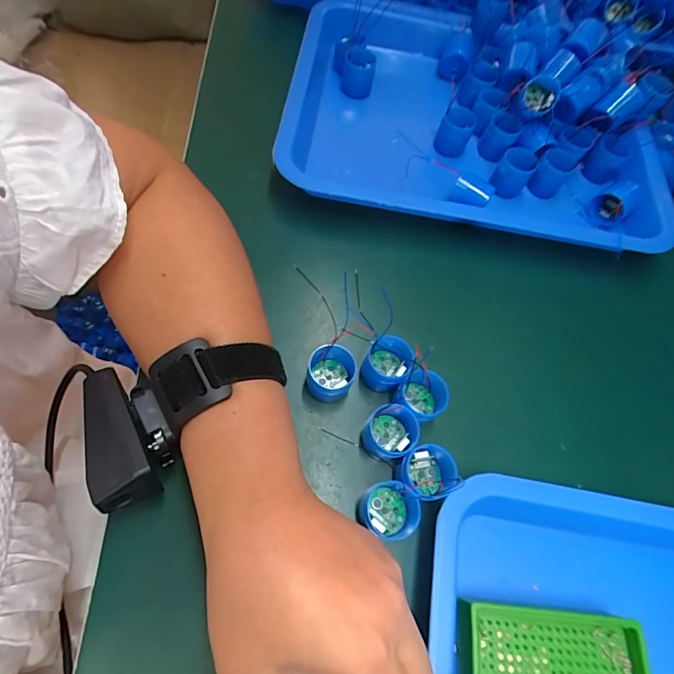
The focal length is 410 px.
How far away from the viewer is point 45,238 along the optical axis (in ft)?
0.585

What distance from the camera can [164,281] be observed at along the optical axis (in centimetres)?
21.4

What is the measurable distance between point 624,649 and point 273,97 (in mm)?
747

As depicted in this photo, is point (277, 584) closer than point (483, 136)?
Yes

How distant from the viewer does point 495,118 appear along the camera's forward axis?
375 mm

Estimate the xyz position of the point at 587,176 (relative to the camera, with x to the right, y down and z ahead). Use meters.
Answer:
(0.240, -0.154, 0.390)

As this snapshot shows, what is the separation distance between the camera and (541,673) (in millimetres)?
202

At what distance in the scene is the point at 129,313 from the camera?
8.47 inches

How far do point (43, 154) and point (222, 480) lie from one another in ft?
0.527

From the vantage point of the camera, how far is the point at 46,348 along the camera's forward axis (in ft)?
0.868

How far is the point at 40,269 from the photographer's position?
188 mm

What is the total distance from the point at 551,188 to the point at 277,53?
36.5 cm

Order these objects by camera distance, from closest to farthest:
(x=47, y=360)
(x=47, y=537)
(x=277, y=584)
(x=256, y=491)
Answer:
(x=277, y=584) → (x=256, y=491) → (x=47, y=537) → (x=47, y=360)

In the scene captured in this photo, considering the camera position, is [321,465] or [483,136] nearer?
[321,465]

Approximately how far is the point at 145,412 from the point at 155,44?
155.2 cm

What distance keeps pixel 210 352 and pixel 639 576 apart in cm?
29.7

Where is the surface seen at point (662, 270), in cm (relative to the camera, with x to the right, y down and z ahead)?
(28.3, -5.8, 35.3)

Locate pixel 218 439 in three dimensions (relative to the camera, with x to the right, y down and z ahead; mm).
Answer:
(-55, 48, 189)

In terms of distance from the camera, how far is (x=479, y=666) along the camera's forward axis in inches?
7.87

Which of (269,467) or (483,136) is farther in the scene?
(483,136)

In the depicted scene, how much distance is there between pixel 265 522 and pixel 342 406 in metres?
0.104

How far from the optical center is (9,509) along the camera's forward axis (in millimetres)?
190

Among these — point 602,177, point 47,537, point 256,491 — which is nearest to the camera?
point 256,491
